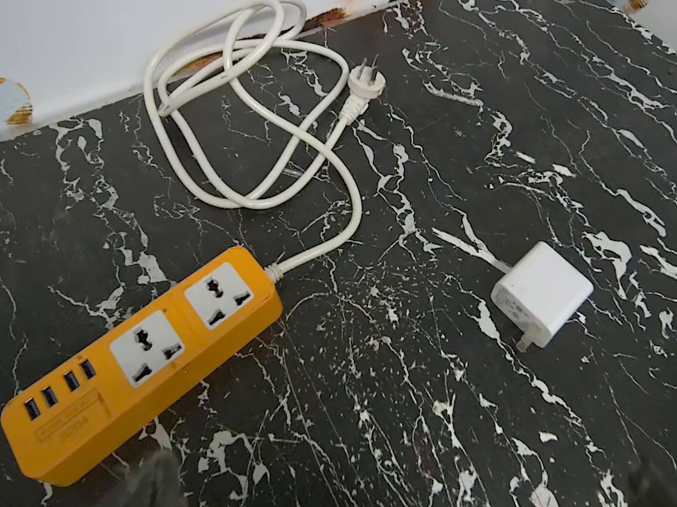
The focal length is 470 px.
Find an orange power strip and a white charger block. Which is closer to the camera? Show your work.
Orange power strip: pixel (140, 365), depth: about 27.7 cm
White charger block: pixel (543, 293), depth: about 32.1 cm
Compare the depths: 27.7 < 32.1
Answer: orange power strip
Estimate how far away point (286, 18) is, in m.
0.506
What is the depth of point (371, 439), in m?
0.291
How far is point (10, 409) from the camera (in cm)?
25.8
